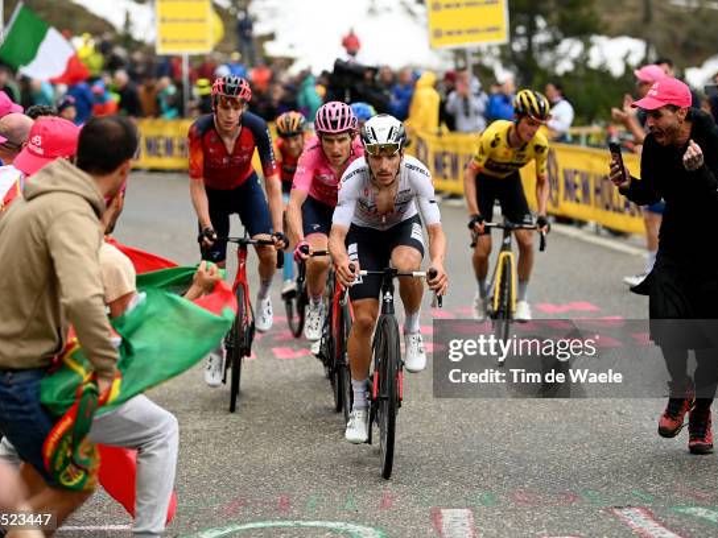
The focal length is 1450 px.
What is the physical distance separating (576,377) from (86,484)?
224 inches

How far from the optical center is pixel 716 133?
7944 millimetres

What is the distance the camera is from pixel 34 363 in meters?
5.16

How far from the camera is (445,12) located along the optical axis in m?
22.6

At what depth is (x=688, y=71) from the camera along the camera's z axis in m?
34.4

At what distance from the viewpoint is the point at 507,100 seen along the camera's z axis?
22.6 meters

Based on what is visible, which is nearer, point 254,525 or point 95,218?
point 95,218

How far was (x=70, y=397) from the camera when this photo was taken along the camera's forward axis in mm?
5157

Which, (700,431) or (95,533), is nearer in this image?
(95,533)

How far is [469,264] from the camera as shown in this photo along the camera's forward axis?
16874 mm

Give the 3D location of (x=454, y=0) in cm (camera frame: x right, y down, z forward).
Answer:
(148, -416, 2244)

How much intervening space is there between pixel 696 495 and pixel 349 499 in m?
1.74

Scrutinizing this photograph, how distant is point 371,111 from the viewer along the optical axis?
1255 centimetres

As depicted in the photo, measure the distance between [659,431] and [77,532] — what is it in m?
3.36

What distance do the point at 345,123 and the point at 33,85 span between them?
1953cm

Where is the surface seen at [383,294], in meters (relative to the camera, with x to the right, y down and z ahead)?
(0.14, 0.14, 8.05)

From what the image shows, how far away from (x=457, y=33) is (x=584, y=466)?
604 inches

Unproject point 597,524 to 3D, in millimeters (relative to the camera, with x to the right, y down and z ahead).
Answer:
(1114, 1195, 6769)

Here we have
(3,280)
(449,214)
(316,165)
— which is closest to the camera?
(3,280)

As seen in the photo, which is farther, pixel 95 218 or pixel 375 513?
pixel 375 513

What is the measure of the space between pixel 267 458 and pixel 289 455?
0.14m

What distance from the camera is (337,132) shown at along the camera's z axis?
9.45 meters

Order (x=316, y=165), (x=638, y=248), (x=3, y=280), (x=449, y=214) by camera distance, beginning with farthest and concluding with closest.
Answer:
(x=449, y=214) → (x=638, y=248) → (x=316, y=165) → (x=3, y=280)
